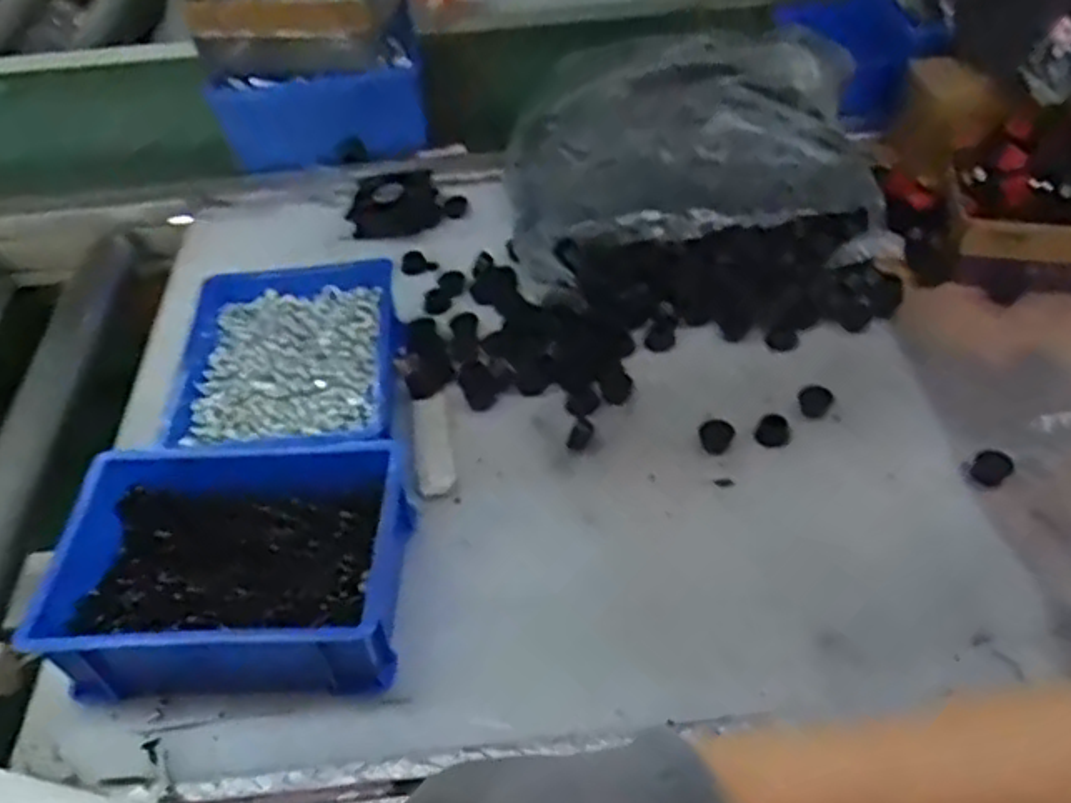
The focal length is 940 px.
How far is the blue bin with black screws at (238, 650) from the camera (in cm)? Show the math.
Endpoints: (24, 615), (397, 602)
True span: about 22.3 cm
Span in the image = sqrt((397 - 24)^2 + (615 - 602)^2) = 373 px
Depth = focal length * true span / span in the image = 940 * 22.3 / 373 = 56.2 cm
